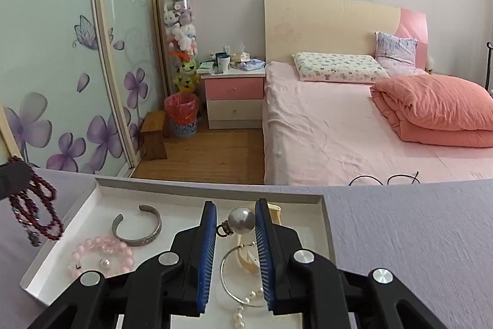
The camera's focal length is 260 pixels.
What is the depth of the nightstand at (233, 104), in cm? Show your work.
Real span: about 46.7 cm
Opposite edges: (233, 68), (233, 128)
Span in the image = 128 - 68 = 60 px
Distance = focal length * real span / span in the image = 260 * 46.7 / 60 = 202.4 cm
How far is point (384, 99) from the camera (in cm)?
124.6
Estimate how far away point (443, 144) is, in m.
0.936
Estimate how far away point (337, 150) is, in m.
0.971
